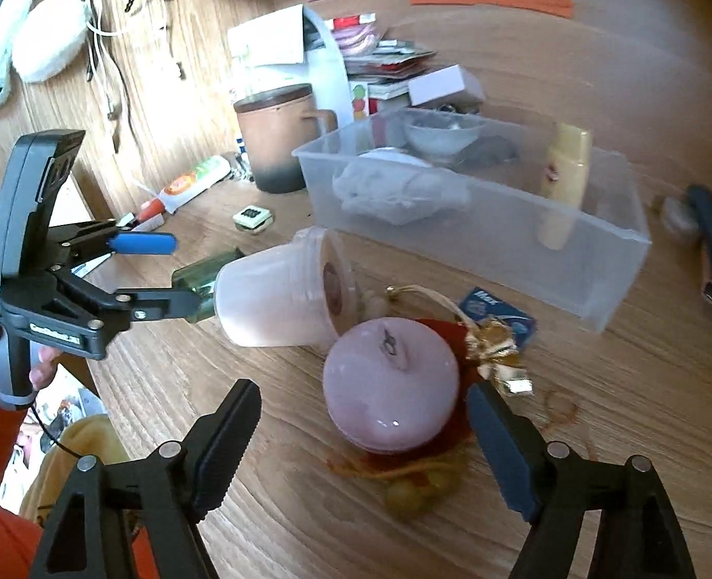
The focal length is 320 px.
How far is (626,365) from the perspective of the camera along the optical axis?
0.144 m

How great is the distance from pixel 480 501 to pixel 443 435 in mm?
38

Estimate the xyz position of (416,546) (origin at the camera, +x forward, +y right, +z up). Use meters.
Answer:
(0.103, 0.026, -0.111)

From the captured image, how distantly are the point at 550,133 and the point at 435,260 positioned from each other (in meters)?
0.176

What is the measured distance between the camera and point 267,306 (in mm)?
158

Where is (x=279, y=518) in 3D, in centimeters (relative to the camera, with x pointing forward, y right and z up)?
(11.8, -3.7, -10.6)

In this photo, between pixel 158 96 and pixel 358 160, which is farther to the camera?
pixel 158 96

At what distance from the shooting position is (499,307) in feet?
0.608

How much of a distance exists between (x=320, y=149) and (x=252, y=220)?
0.091 meters

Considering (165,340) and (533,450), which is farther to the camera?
(165,340)

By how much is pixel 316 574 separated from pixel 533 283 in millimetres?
206

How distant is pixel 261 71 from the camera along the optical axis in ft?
1.140

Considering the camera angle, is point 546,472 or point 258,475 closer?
point 546,472

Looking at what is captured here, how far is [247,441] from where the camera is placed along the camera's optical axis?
9.0cm

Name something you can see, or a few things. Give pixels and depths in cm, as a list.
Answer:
- green bottle (207, 274): 18.7 cm
- round pink case (390, 388): 12.2 cm
- gold ornament (501, 357): 13.7 cm

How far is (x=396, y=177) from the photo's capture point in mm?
198

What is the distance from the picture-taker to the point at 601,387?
0.139 meters

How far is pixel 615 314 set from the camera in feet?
0.568
